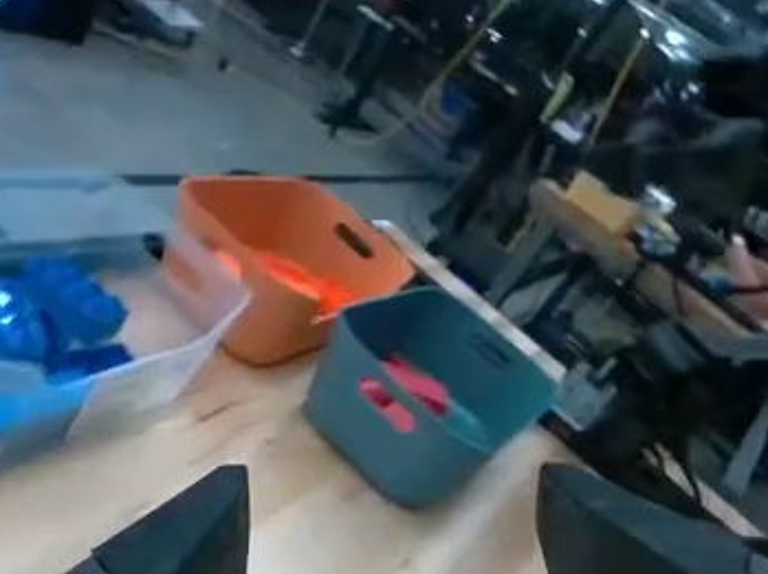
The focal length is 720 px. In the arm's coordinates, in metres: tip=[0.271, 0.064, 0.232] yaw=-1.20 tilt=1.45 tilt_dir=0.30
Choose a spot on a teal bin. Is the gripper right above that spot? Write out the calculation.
Teal bin: pixel (414, 447)
Going straight down, the gripper lands: below the image
Gap right in the image ≈ 0.135 m
Gap up in the image ≈ 0.295 m
Image right, in the arm's axes = (cos(yaw), sin(yaw)) = (cos(-1.20), sin(-1.20)) = (0.362, -0.932)
Image up, in the arm's axes = (-sin(yaw), cos(yaw)) = (0.932, 0.362)
Move = gap right · image right + gap up · image up = 0.135 · (0.362, -0.932) + 0.295 · (0.932, 0.362) = (0.324, -0.019) m
Goal = tip + move = (0.271, 0.064) + (0.324, -0.019) = (0.595, 0.045) m
Length of the move = √(0.324² + (-0.019)²) = 0.325 m
Lined up (within 0.02 m)? 0.325 ≥ 0.02, so no
